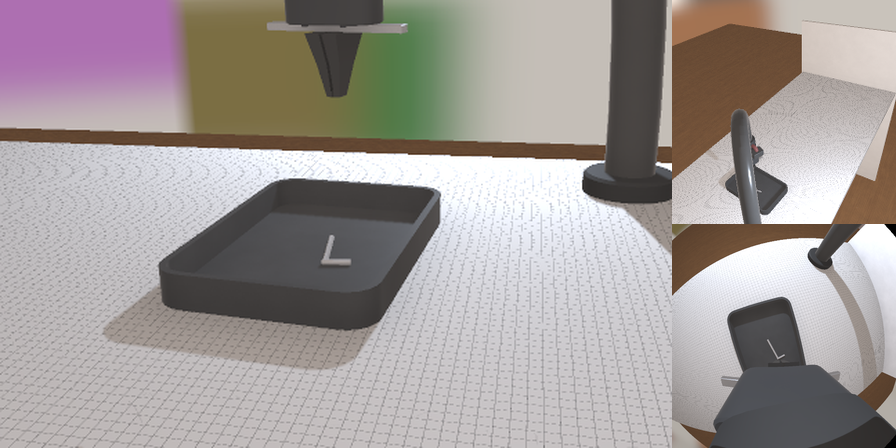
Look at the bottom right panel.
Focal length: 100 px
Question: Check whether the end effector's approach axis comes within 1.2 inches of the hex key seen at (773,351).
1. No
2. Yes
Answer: 2

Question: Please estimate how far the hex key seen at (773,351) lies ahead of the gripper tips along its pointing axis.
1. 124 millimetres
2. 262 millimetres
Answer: 1

